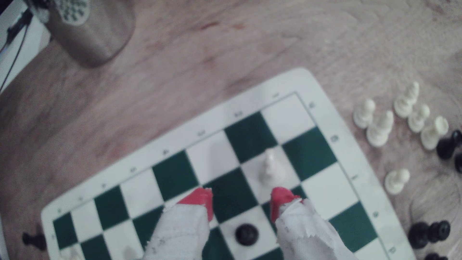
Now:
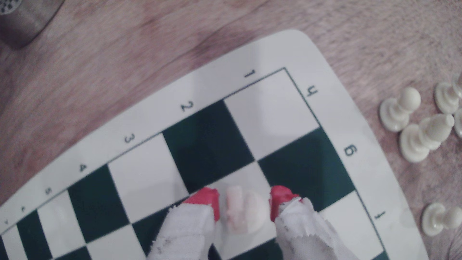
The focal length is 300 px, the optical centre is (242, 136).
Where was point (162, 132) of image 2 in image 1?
[222, 129]
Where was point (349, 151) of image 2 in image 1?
[334, 139]
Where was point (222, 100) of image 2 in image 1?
[260, 111]
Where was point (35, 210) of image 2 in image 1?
[118, 184]
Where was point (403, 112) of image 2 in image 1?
[366, 115]
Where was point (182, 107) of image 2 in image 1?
[235, 114]
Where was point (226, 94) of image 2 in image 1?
[261, 107]
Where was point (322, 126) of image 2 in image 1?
[317, 125]
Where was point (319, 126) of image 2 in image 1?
[315, 125]
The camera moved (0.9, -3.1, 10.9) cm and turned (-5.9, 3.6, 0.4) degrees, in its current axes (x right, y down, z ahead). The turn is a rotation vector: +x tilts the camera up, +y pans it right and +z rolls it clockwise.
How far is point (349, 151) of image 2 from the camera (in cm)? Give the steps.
Match in image 1: (334, 139)
Lens distortion: too large to triangulate
Estimated depth ≈ 14.4 cm
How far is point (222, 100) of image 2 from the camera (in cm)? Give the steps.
Match in image 1: (260, 111)
Lens distortion: small
Without the rotation = (260, 111) rotated by (5.9, -3.6, -0.4) degrees = (241, 80)
Parallax in y = 80 - 100 = -20 px
Pixels from centre = 80 - 136 = -56 px
Depth = (focal length · move down - pixels from centre · move ahead) / parallax = (300 · (-3.1) - (-56) · 10.9) / (-20) = (-930 - (-610.4)) / (-20) = -319.6 / (-20) = 16.0 cm
